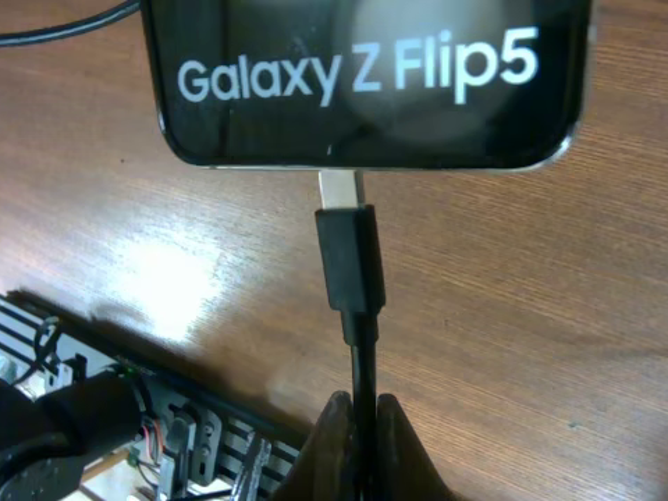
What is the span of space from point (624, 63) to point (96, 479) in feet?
1.82

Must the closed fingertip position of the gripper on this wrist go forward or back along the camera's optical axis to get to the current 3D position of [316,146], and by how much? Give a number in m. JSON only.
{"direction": "back", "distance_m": 0.023}

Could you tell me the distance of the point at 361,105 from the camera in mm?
67

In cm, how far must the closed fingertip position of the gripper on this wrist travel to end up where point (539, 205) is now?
21.2

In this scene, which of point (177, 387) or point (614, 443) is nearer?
point (614, 443)

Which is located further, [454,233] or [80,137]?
[80,137]

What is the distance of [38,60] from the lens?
0.44 metres

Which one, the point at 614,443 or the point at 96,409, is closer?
the point at 614,443

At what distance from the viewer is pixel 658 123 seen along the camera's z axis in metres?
0.23

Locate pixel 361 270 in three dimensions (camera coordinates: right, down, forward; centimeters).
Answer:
(0.5, 0.4, 8.1)

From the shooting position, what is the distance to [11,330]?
47.3cm

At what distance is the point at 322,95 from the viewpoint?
69mm

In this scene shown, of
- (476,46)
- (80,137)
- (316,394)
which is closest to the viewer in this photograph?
(476,46)

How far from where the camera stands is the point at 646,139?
0.765 ft

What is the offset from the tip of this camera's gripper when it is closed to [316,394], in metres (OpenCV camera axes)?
(-0.020, 0.075, 0.252)

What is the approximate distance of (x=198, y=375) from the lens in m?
0.40

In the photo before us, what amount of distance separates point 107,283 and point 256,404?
185 millimetres

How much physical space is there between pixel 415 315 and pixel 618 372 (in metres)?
0.13

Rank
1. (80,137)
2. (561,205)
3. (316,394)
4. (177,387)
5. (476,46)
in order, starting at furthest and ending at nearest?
(80,137) > (177,387) > (316,394) > (561,205) > (476,46)

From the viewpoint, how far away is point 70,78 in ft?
1.40

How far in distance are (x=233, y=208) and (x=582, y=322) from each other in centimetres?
26.1

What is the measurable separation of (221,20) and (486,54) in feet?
0.13

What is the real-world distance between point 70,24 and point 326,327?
0.35 meters

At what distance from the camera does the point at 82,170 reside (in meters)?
0.43

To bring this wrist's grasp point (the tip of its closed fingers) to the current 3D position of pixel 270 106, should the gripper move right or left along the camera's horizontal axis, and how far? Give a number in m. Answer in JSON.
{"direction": "left", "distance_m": 0.018}

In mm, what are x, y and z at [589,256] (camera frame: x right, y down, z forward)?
(150, 4, 252)

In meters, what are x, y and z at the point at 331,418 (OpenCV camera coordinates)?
(0.000, 0.029, 0.079)
